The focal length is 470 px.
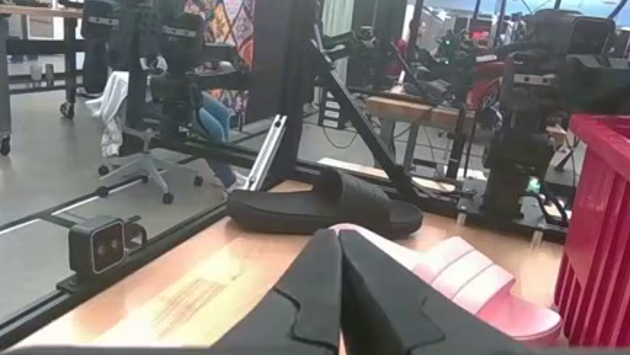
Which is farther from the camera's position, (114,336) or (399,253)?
(399,253)

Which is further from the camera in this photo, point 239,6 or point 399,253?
point 239,6

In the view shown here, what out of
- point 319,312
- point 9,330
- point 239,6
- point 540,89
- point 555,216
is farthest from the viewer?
point 239,6

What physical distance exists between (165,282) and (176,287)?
1.3 centimetres

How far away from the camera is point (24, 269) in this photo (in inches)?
79.28

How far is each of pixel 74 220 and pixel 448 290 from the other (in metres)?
2.53

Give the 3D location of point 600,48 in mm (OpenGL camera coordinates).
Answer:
(326, 148, -559)

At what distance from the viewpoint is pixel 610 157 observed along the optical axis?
36.7cm

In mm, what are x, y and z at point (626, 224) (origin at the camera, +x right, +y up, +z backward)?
(226, -35, -353)

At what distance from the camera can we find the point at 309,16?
2.526 ft

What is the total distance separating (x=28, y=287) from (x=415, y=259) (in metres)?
1.93

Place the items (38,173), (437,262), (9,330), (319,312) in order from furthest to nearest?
1. (38,173)
2. (437,262)
3. (9,330)
4. (319,312)

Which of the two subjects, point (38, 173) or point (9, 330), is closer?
point (9, 330)

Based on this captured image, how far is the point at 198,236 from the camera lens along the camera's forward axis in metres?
0.57

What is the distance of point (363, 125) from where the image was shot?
777 millimetres

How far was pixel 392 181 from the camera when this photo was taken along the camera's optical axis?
2.545ft

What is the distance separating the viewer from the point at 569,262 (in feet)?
1.62

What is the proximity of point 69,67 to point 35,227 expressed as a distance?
253.5cm

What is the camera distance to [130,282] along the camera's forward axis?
0.46m

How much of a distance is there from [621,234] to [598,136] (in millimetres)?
93

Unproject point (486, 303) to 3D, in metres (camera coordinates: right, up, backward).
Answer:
(0.157, -0.116, -0.440)

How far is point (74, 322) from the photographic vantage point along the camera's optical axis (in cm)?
38.8

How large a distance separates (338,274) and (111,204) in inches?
116.38
